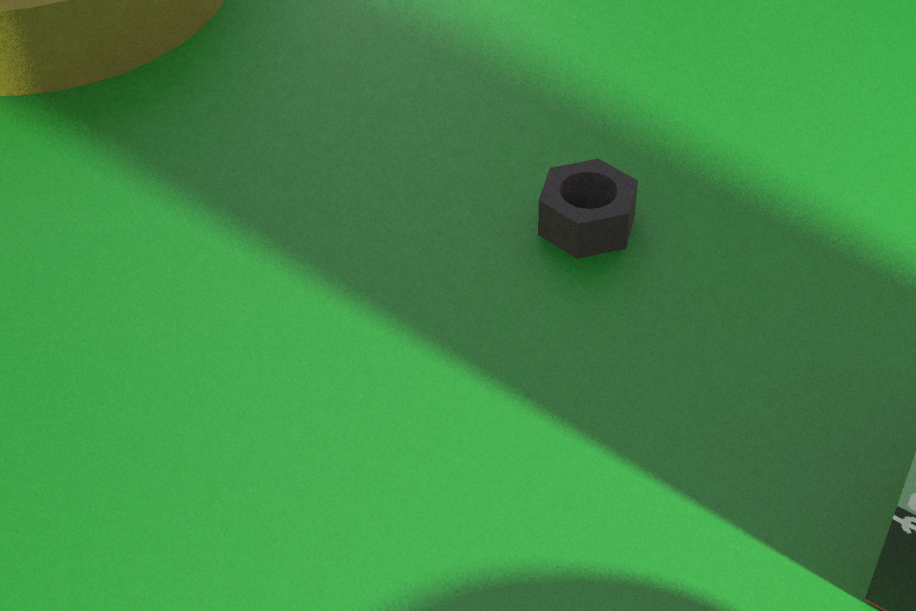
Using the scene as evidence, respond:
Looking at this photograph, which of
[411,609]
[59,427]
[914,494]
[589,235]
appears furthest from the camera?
[589,235]

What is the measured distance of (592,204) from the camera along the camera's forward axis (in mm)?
283

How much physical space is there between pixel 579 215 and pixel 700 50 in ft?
0.275

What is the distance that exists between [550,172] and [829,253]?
0.201ft

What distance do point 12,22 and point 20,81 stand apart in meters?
0.017

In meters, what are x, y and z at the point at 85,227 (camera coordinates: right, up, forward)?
(-0.083, 0.017, 0.285)

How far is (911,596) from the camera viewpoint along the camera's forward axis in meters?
0.203

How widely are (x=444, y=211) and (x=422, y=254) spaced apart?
0.015 meters

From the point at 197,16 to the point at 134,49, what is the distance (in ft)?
0.070

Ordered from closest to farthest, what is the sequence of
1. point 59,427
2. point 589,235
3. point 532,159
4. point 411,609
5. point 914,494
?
point 914,494 → point 411,609 → point 59,427 → point 589,235 → point 532,159

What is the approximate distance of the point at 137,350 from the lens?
0.844 feet

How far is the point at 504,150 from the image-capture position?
300mm

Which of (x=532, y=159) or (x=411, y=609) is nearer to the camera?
(x=411, y=609)

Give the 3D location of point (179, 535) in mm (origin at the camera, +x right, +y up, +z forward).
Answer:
(-49, -40, 225)

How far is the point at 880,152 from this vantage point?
0.966ft

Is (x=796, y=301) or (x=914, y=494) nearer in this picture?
(x=914, y=494)

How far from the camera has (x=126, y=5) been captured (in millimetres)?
317

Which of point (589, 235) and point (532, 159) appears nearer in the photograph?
point (589, 235)

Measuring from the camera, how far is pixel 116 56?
0.323 metres

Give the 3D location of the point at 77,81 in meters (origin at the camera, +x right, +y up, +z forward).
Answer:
(-0.096, 0.057, 0.323)

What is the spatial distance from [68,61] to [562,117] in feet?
0.404

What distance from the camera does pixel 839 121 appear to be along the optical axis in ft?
0.995

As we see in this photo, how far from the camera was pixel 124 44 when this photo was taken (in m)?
0.323
